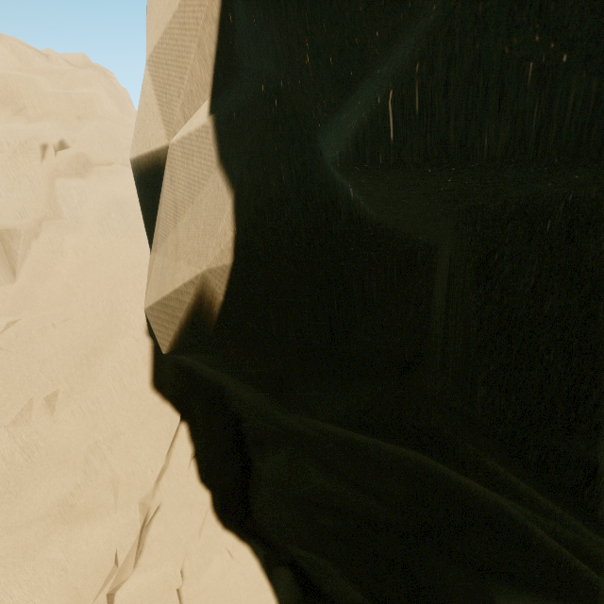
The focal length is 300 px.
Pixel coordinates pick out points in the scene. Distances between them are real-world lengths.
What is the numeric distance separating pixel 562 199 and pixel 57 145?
26.5 feet

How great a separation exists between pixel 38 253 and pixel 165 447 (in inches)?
168

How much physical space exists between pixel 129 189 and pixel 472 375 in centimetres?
710

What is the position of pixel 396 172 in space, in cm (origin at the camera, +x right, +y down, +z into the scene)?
(33, -45, 106)

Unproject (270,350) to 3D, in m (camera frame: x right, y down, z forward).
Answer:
(-0.30, 0.47, 2.91)

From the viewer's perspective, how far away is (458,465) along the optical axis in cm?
195

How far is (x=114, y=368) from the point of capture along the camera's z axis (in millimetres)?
5258

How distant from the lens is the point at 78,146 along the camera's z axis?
6.37 metres

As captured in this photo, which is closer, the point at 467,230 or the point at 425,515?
the point at 467,230

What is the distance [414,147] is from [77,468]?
6356 millimetres

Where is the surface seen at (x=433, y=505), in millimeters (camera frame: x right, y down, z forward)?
(1435, 2216, 3291)

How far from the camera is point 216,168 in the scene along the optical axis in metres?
2.09

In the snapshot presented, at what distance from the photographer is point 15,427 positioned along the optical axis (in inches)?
175

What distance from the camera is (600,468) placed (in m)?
0.89

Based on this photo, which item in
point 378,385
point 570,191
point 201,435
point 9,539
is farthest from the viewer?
point 201,435

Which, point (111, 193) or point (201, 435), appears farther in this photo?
point (201, 435)

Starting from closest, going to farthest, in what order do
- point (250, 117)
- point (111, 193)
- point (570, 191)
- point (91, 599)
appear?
point (570, 191), point (250, 117), point (91, 599), point (111, 193)

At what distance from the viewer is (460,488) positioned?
2.87 metres

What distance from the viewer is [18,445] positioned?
4.45 meters

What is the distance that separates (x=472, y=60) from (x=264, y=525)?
770cm

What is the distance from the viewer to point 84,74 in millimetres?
7117

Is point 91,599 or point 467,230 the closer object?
point 467,230

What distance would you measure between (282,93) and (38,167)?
21.4ft
